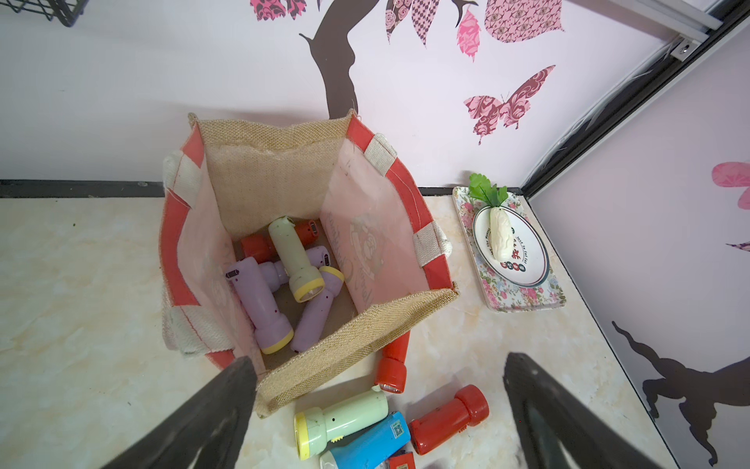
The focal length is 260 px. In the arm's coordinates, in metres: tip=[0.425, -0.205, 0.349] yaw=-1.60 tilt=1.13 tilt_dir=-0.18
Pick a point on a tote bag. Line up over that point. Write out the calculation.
Tote bag: pixel (264, 174)
Where the gripper would land: (306, 413)
Gap right in the picture ≈ -0.096 m
Gap up in the picture ≈ 0.216 m
Picture right, in the arm's axes = (cos(yaw), sin(yaw)) = (cos(-1.60), sin(-1.60)) = (-0.029, -1.000)
Picture up, in the arm's axes = (-sin(yaw), cos(yaw)) = (1.000, -0.029)
Move = gap right × picture right + gap up × picture up = -0.096 × (-0.029, -1.000) + 0.216 × (1.000, -0.029) = (0.219, 0.090) m
Goal = tip + move = (0.425, -0.205) + (0.219, 0.090) = (0.644, -0.115) m
Length of the move = √(0.219² + 0.090²) = 0.237 m
Already lined up (within 0.02 m)? 0.237 ≥ 0.02, so no
